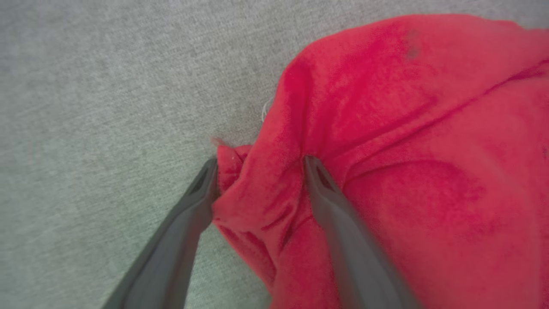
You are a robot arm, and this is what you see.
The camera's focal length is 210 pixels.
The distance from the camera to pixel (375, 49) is 9 centimetres.
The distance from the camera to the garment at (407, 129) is 9 centimetres.
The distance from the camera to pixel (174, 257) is 6 centimetres.
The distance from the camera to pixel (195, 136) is 9 centimetres.
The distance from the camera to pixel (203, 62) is 9 centimetres.
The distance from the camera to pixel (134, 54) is 9 centimetres.
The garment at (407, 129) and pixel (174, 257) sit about 10 centimetres from each other.
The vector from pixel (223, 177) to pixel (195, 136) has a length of 2 centimetres.
